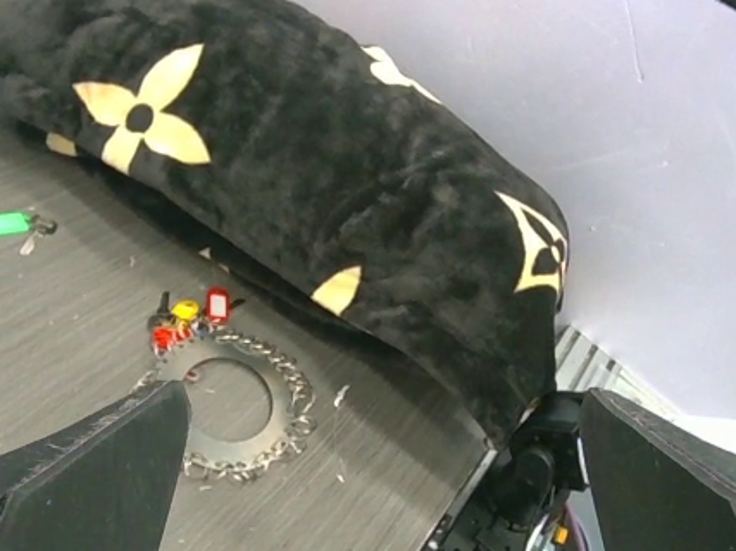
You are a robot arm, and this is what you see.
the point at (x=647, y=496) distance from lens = 10.7cm.
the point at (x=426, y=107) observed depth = 67.1cm.
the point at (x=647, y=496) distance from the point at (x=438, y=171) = 53.4cm.
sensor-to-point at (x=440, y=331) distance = 58.4cm.
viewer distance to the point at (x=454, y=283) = 59.1cm.
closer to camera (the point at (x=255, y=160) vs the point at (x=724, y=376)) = The point at (x=255, y=160).
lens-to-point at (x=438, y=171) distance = 62.5cm.
